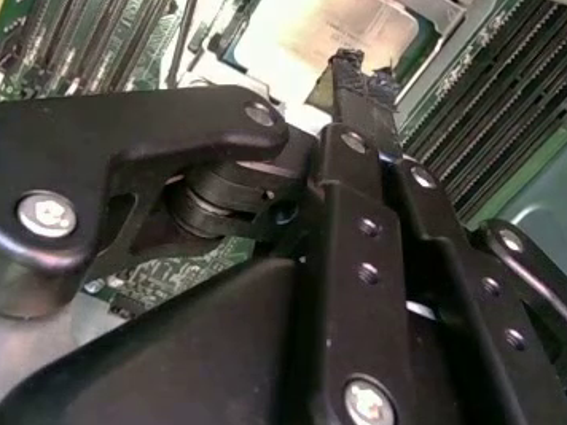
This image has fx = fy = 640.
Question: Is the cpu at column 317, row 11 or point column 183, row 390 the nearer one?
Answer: Point column 183, row 390

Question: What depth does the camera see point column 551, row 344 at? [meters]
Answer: 0.106m

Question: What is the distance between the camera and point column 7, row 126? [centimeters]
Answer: 8.0cm

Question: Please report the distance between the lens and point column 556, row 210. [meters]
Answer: 0.202m

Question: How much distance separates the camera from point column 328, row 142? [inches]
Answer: 4.6in

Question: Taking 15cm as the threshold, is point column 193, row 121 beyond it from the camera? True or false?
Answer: False

